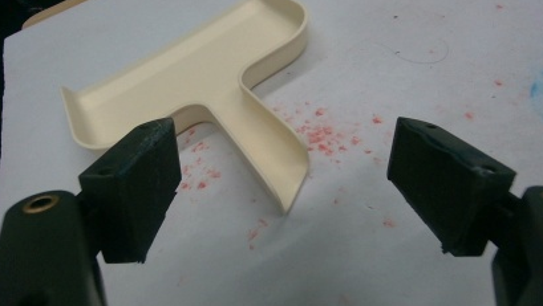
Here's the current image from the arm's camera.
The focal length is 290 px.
Which is farther out, point [45, 178] or point [274, 277]? Tell me briefly.
=> The farther one is point [45, 178].
Which is further into the scene, point [49, 147] or point [11, 92]? Tell me briefly.
=> Point [11, 92], I'd say.
closer to camera: point [158, 216] or point [327, 72]? Tell me briefly.
=> Going with point [158, 216].
Quick one: depth of point [138, 229]? I need it in cm. Tell me briefly.
=> The camera is 7.4 cm from point [138, 229].
